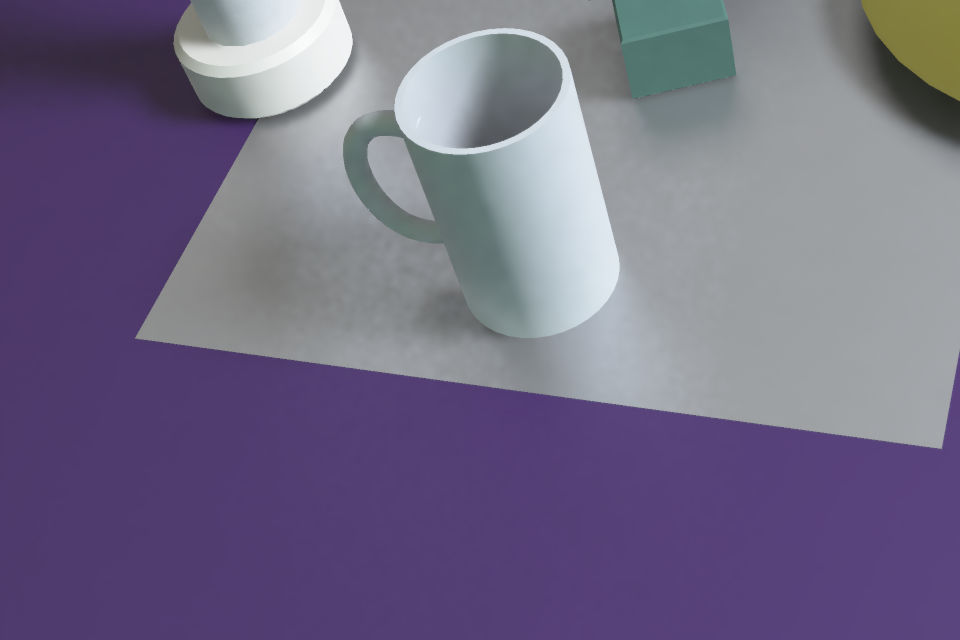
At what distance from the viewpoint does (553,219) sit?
0.569 metres

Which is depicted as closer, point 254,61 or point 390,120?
point 390,120

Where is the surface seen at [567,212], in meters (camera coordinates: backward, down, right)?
(-0.571, -0.041, 0.033)

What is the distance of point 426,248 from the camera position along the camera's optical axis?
66.3cm

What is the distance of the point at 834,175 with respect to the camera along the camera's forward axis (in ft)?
2.076

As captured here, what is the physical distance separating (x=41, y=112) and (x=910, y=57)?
442 mm

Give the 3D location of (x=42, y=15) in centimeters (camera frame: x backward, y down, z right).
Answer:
(-85.0, -17.2, -24.7)

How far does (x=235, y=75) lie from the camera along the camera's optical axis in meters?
0.721

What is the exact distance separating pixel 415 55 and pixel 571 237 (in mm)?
207

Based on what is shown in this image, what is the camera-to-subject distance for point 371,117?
583 mm

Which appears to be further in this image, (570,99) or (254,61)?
(254,61)

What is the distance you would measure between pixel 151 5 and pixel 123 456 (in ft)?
1.010

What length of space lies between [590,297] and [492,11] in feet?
0.691

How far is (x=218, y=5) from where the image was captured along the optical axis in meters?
0.711

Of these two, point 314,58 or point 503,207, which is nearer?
point 503,207

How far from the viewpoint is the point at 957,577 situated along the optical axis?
507mm

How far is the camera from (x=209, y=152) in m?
0.740

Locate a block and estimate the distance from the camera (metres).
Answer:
(673, 43), 0.667 metres
